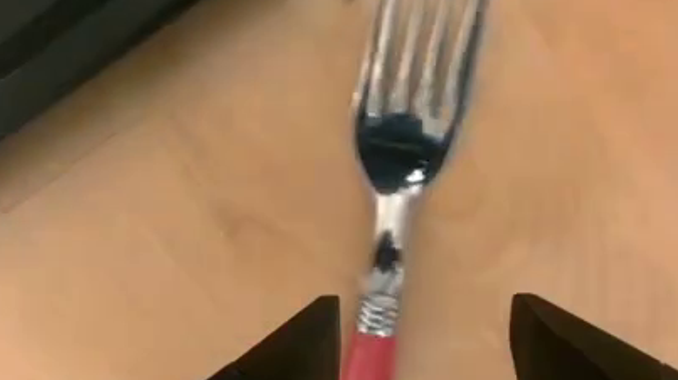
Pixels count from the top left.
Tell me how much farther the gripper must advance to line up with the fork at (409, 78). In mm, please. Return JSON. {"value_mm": 35}
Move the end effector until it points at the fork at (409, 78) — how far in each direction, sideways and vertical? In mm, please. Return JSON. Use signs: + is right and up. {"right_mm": -2, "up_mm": 44}
